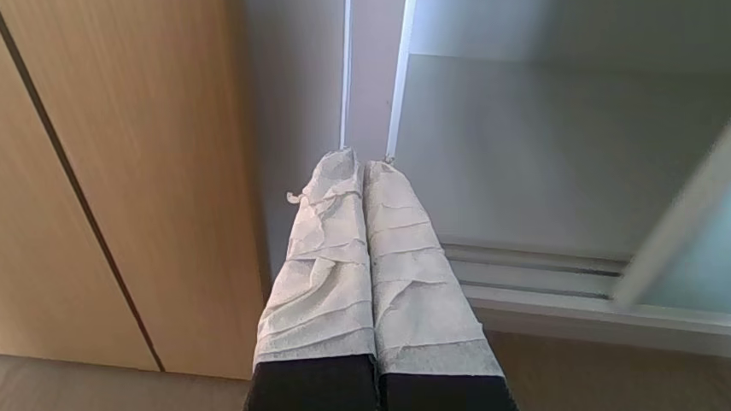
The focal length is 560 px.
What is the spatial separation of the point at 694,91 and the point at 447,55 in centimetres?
45.8

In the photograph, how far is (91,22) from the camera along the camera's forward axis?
0.34 metres

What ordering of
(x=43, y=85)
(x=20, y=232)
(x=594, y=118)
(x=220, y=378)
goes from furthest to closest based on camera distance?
(x=594, y=118) → (x=220, y=378) → (x=20, y=232) → (x=43, y=85)

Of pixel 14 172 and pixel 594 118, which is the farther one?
pixel 594 118

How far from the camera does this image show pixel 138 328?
2.158 ft

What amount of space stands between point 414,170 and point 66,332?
58.0 cm

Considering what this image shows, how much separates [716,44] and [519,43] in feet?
1.13

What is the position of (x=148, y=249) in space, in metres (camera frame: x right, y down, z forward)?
(-0.215, 0.044, 0.532)

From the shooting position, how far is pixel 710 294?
0.82 metres

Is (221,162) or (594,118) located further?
(594,118)

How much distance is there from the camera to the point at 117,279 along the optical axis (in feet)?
1.89

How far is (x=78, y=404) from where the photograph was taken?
714 millimetres

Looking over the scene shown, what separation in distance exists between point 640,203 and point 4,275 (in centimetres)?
92.5

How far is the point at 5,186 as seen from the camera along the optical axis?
18.30 inches

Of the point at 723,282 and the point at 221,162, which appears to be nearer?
the point at 221,162

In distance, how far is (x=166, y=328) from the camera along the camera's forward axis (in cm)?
65.5

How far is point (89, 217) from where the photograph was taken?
1.630ft

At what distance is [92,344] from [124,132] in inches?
15.82

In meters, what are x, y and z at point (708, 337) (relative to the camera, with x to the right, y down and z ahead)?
(0.481, 0.186, 0.849)

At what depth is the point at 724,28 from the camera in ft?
3.48

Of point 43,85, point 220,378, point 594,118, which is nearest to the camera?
point 43,85

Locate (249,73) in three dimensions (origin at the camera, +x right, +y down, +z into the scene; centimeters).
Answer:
(-8.2, -9.2, 38.5)

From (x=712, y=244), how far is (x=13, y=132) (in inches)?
30.77
